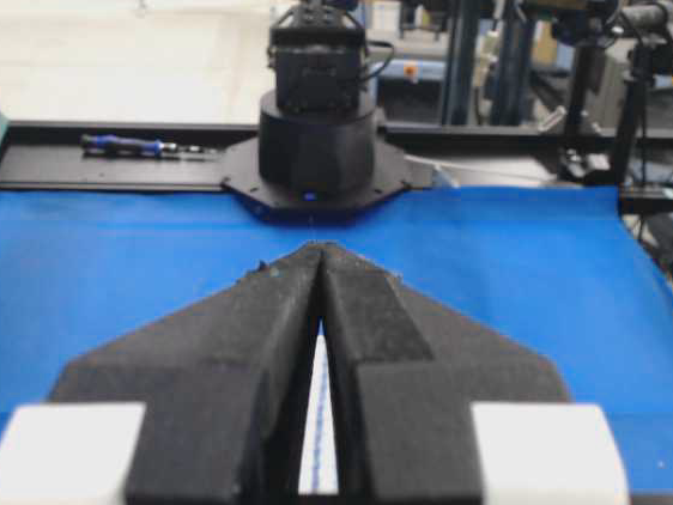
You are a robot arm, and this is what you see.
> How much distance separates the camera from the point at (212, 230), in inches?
29.0
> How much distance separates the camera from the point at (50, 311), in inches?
24.2
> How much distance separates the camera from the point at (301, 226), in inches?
29.3
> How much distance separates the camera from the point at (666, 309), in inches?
25.3
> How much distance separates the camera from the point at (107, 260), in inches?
26.9
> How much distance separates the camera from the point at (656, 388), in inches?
22.1
